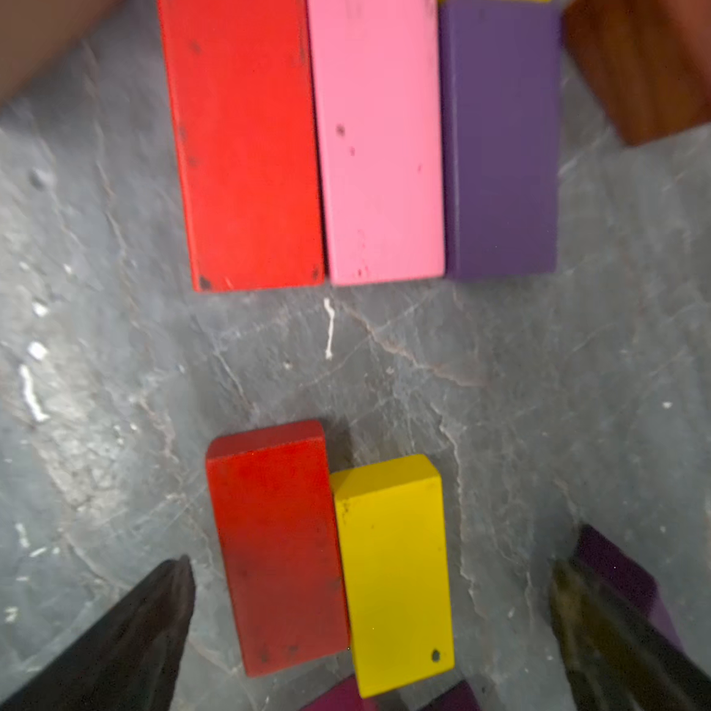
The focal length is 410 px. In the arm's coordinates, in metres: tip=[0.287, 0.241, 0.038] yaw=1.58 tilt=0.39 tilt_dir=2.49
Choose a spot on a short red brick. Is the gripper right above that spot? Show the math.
Short red brick: pixel (272, 544)
Where the gripper would land: (359, 534)
Offset right in the picture ≈ -0.023 m
Offset up in the picture ≈ 0.000 m
Picture right, in the arm's axes = (cos(yaw), sin(yaw)) = (cos(1.58), sin(1.58)) = (-0.009, 1.000)
Picture up, in the arm's axes = (-sin(yaw), cos(yaw)) = (-1.000, -0.009)
Move = offset right × picture right + offset up × picture up = -0.023 × (-0.009, 1.000) + 0.000 × (-1.000, -0.009) = (0.000, -0.023) m
New position = tip + move = (0.287, 0.241) + (0.000, -0.023) = (0.287, 0.218) m
Distance to move = √(0.000² + (-0.023)²) = 0.023 m
Lined up (within 0.02 m)? 0.023 ≥ 0.02, so no
